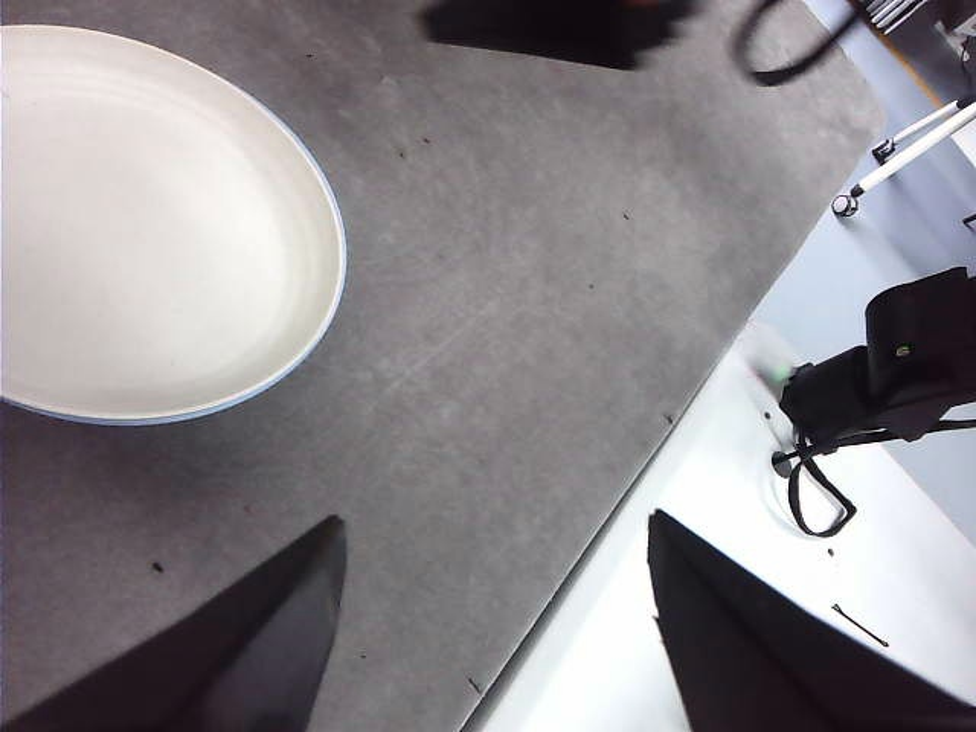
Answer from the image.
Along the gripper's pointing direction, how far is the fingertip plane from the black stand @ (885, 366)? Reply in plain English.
The axial distance from the jaws to the black stand @ (885, 366) is 31.0 cm.
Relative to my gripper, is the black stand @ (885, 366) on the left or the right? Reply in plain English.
The black stand @ (885, 366) lies to the gripper's right.
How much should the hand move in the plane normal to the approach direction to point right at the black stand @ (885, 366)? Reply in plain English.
The in-plane displacement from the gripper axis to the black stand @ (885, 366) amounts to 24.4 cm right and 8.4 cm down.
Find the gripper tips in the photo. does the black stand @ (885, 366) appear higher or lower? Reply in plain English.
In the photo, the black stand @ (885, 366) appears higher than the gripper tips.
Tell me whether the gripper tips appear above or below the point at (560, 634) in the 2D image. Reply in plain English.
The gripper tips appear above the point at (560, 634) in the 2D image.
